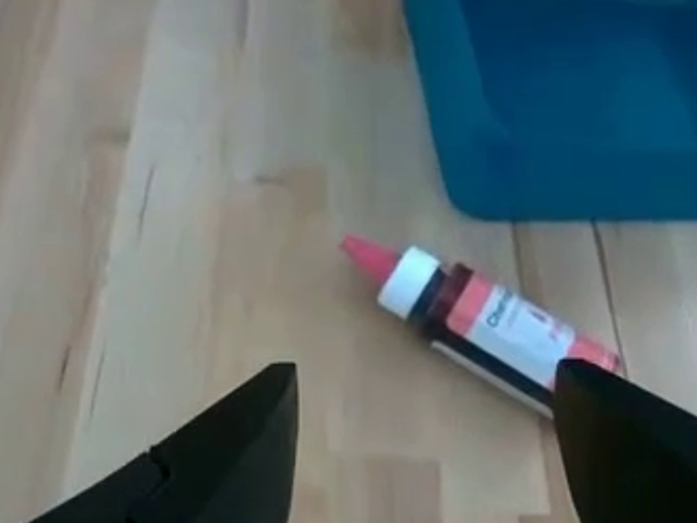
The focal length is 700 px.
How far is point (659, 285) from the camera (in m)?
0.330
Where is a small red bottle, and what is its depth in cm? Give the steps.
Pixel: (487, 328)
Edges: (450, 356), (494, 283)
Size in the image = sqrt((494 - 450)^2 + (356 - 283)^2) = 85 px
Physical size ≈ 3.3 cm
Distance from the camera = focal length * physical size / size in the image = 700 * 3.3 / 85 = 27.2 cm
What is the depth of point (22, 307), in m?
0.257
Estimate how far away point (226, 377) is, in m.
0.262
